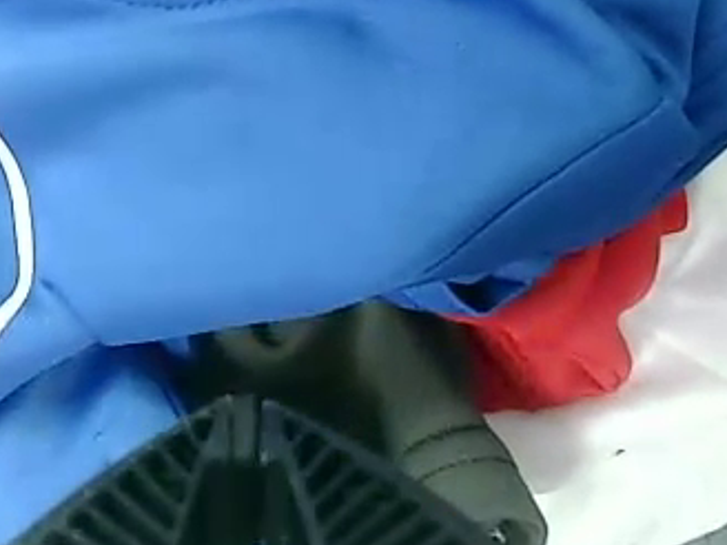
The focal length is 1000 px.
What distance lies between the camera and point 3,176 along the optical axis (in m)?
0.203

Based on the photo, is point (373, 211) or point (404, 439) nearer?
point (373, 211)

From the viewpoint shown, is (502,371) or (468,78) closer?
(468,78)

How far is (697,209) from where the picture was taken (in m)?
0.231

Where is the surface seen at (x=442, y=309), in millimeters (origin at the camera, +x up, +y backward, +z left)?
(-7, -194, -15)

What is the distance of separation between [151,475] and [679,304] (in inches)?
5.95

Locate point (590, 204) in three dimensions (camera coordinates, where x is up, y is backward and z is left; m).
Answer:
(0.012, -0.175, -0.039)

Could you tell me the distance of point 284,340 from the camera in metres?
0.216

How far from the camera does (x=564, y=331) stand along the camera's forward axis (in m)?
0.199

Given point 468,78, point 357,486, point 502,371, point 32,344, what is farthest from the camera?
point 502,371

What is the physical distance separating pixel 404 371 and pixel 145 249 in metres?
0.062

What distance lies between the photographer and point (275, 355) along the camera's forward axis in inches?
8.56

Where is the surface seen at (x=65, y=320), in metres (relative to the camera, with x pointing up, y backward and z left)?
(-0.009, -0.194, 0.059)

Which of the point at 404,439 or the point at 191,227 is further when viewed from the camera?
the point at 404,439

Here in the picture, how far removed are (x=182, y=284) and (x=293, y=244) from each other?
23 millimetres

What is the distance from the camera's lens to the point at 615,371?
21.4cm

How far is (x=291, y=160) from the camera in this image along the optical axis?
0.592ft

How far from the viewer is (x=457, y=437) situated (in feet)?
0.659

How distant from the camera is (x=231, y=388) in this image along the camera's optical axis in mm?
220

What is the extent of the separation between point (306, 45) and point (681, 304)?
10.5 cm

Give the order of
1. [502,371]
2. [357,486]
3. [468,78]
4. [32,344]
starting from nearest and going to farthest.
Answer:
[357,486], [468,78], [32,344], [502,371]

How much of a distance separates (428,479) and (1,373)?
0.289 ft

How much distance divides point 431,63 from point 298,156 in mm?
29
